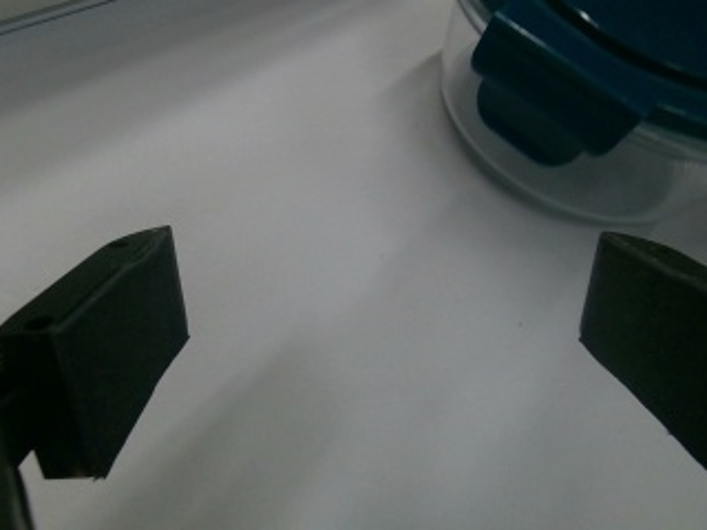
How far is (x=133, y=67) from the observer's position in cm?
19.3

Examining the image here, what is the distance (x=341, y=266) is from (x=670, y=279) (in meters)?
0.10

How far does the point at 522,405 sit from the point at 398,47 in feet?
0.57

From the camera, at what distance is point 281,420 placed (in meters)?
0.13

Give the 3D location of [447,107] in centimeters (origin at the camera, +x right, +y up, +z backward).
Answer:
(4.2, 7.1, -21.5)

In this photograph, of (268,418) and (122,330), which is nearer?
(122,330)

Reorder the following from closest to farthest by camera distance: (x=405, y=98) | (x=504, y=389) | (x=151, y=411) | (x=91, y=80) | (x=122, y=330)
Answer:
(x=122, y=330) < (x=151, y=411) < (x=504, y=389) < (x=91, y=80) < (x=405, y=98)

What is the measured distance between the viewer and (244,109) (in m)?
0.19

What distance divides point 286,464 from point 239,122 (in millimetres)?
128

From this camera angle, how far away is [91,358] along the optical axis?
6.9cm

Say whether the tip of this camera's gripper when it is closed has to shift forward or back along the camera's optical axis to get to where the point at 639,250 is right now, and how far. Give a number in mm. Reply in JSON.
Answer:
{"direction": "back", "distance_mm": 27}

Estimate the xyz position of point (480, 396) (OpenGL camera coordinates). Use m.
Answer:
(0.039, -0.041, -0.148)

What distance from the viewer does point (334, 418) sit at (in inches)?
5.38

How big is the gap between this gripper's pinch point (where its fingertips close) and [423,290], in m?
0.05

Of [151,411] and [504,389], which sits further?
[504,389]

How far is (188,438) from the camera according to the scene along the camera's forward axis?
0.13m

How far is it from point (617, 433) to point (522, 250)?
69 millimetres

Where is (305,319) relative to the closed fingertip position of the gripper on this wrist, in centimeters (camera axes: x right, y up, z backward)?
(-2.4, -0.9, -3.8)

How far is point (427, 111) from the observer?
213 millimetres

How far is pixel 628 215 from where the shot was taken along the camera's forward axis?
203mm

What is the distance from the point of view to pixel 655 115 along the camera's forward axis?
0.460ft

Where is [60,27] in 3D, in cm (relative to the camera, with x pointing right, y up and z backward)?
(-12.1, 9.8, -19.6)

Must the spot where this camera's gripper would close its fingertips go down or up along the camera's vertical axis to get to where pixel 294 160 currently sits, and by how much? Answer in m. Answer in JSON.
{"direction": "up", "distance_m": 0.048}

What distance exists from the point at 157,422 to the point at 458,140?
15.9cm

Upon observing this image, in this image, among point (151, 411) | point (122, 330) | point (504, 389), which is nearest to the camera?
point (122, 330)

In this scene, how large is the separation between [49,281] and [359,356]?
0.10 m

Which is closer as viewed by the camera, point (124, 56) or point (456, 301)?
point (456, 301)
